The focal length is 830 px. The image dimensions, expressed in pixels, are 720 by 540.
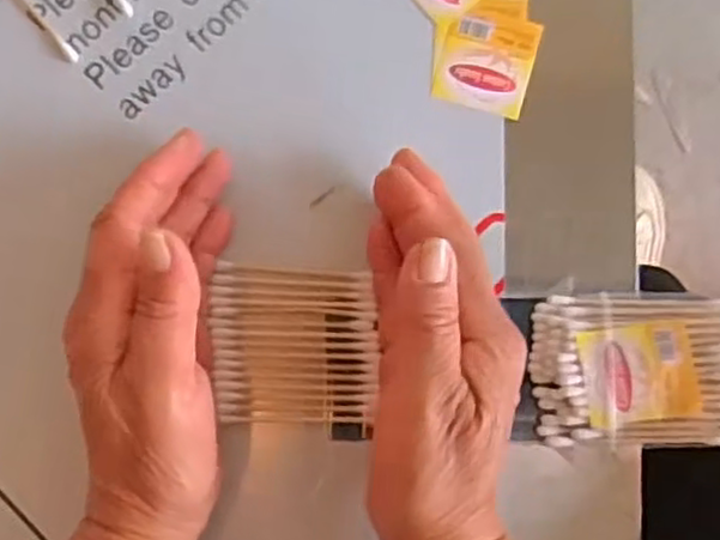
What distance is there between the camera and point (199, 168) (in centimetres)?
34.3

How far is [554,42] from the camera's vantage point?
372mm

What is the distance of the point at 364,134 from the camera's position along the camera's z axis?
0.367 metres

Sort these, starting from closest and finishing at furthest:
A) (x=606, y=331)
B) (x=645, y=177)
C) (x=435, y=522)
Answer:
(x=435, y=522), (x=606, y=331), (x=645, y=177)

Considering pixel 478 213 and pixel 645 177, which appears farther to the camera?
pixel 645 177

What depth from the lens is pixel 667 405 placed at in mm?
336

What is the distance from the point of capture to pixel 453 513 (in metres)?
0.274

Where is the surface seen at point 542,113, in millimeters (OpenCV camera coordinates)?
(79, -67, 369)

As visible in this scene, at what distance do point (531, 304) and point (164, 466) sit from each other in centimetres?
17.0

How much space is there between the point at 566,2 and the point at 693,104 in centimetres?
54.2

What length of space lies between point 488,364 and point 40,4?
0.819 feet

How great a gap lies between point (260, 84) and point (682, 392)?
219 millimetres

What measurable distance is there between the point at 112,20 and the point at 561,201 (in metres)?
0.211

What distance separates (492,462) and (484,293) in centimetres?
5.9

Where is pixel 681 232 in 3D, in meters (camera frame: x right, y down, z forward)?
(0.313, -0.034, 0.826)

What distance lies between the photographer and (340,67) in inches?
14.64

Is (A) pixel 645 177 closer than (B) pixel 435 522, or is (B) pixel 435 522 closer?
(B) pixel 435 522

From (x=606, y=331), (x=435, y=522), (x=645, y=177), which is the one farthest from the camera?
(x=645, y=177)

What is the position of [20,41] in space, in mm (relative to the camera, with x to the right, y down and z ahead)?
(-147, -98, 363)

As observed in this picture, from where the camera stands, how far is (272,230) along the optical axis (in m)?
0.358

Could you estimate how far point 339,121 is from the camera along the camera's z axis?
0.369m

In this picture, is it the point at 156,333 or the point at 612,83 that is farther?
the point at 612,83

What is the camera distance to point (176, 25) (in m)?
0.369
